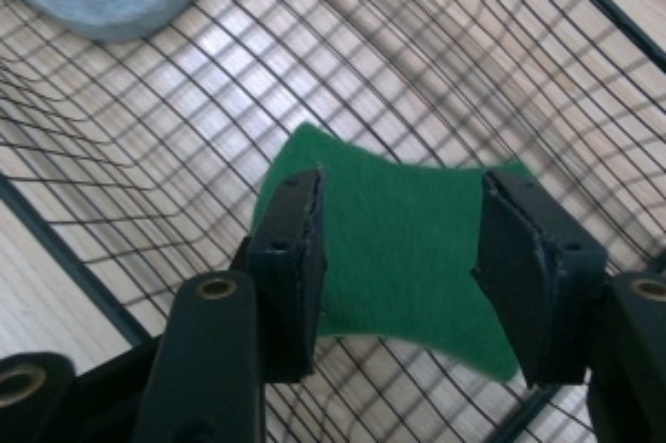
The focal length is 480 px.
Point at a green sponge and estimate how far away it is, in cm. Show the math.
Pixel: (403, 293)
Opposite edges: (375, 333), (416, 168)
Size in the image = √((416 - 375)² + (333 - 168)²) = 170 px
Physical size ≈ 6.0 cm
Depth = focal length · physical size / size in the image = 480 · 6.0 / 170 = 16.9 cm
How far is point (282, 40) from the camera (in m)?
0.202
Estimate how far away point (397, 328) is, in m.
0.161
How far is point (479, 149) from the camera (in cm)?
19.7
